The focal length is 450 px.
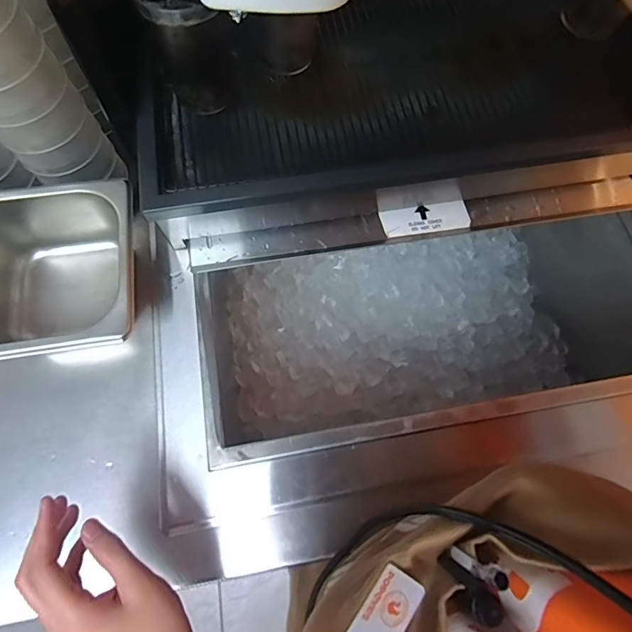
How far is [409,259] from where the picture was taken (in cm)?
76.9

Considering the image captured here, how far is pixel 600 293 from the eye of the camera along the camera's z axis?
2.493 feet

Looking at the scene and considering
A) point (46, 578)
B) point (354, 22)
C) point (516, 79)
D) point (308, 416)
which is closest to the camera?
point (46, 578)

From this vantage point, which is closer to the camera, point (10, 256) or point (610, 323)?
point (10, 256)

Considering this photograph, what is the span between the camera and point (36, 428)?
1.530 feet

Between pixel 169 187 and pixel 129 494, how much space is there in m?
0.295

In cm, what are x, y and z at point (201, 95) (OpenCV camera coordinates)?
(-10.8, -21.1, 39.6)

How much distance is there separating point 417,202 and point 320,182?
15.0 cm

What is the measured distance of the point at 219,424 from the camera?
46.2 cm

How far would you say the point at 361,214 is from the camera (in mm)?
513

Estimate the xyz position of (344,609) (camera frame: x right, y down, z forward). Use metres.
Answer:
(0.014, 0.146, 0.258)

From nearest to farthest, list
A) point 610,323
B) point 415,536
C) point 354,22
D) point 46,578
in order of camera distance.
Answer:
point 415,536 < point 46,578 < point 354,22 < point 610,323

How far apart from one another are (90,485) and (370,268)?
0.506m

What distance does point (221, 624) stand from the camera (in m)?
1.224

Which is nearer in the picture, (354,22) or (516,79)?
(354,22)

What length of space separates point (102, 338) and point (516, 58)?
0.546 meters

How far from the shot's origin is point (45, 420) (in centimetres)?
46.9

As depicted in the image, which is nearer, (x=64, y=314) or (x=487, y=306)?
(x=64, y=314)

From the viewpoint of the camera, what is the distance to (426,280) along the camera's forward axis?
754mm

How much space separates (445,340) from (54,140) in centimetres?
61.9

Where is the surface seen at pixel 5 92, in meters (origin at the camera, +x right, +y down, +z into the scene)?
(-0.259, -0.188, 0.344)

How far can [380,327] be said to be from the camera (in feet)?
2.634

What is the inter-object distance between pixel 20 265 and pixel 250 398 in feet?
1.099
